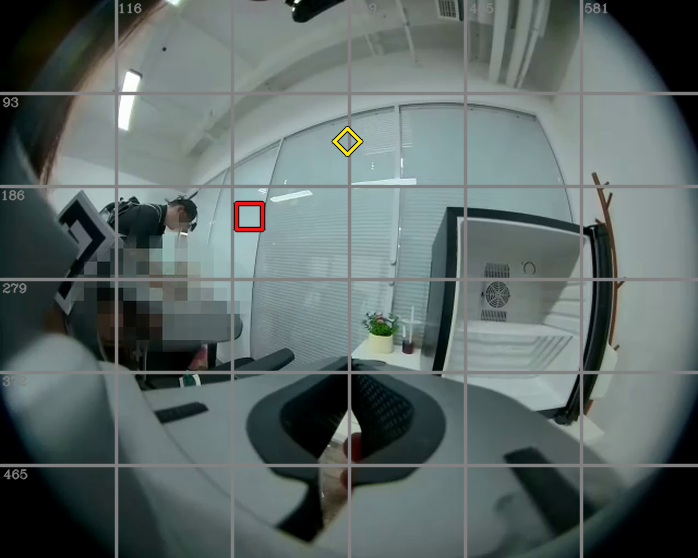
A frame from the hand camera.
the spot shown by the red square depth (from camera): 135.0 centimetres.
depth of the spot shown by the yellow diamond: 100.4 centimetres.
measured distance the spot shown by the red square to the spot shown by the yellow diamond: 107.5 centimetres.
